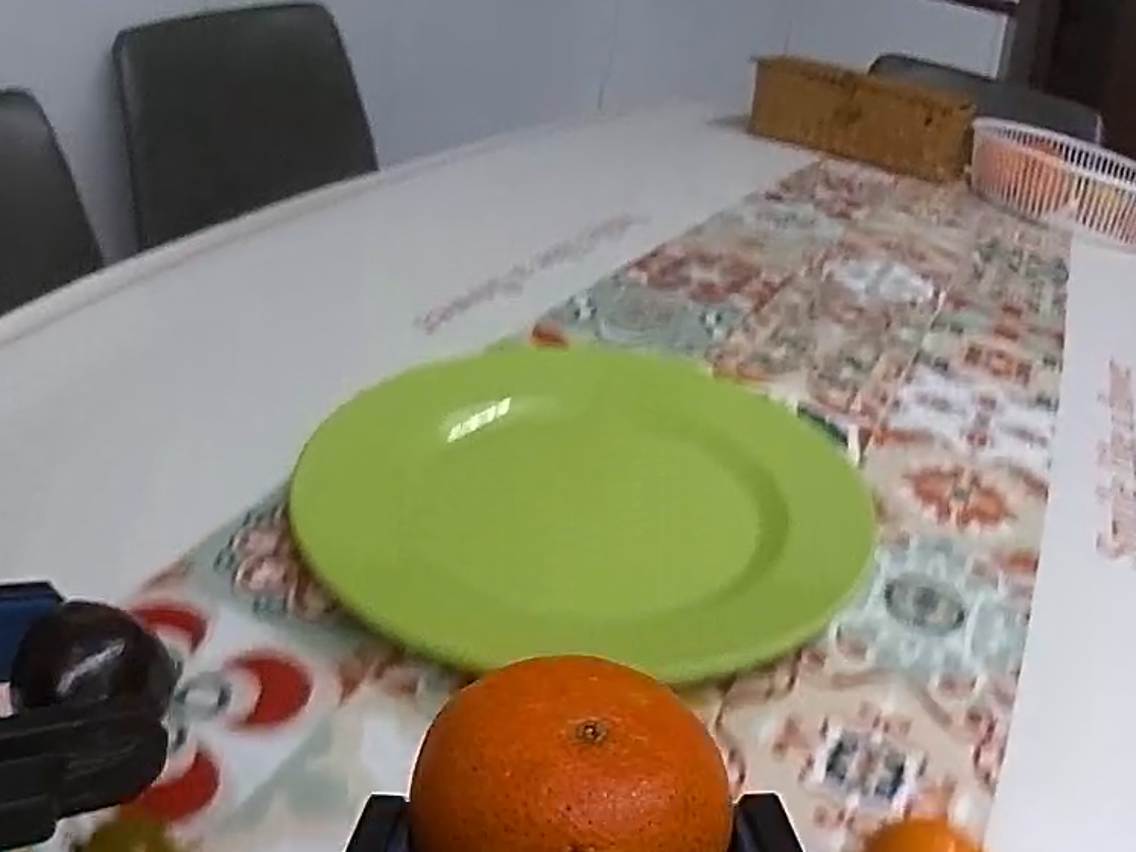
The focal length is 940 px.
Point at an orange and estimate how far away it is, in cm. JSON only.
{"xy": [571, 805], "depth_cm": 10.4}
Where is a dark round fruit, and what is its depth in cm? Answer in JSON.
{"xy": [81, 654], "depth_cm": 13.1}
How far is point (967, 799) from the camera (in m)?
0.262
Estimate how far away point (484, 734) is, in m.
0.112
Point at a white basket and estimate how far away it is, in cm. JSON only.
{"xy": [1060, 180], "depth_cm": 80.8}
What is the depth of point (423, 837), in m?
0.112
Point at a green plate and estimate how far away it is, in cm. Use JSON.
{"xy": [511, 502], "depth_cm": 35.9}
